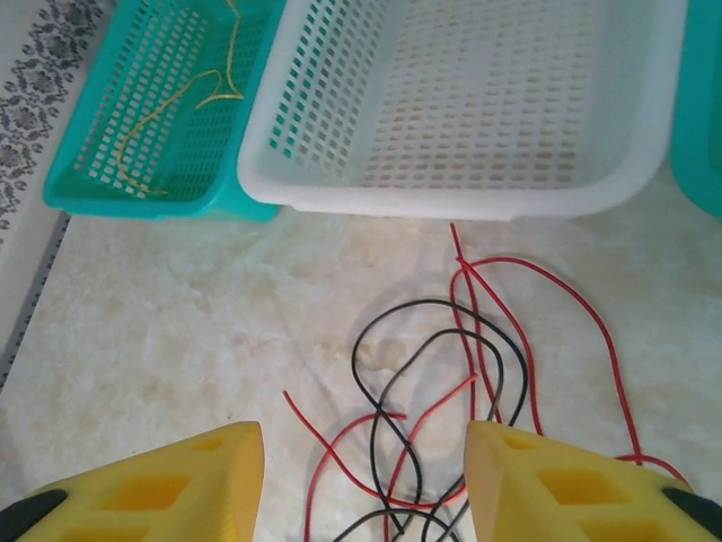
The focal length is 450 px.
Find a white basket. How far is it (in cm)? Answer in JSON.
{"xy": [494, 110], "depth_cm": 35.4}
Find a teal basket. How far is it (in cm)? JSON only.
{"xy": [161, 42], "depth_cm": 52.6}
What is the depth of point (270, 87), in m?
0.337
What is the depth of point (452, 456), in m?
0.299
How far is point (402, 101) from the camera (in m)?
0.399
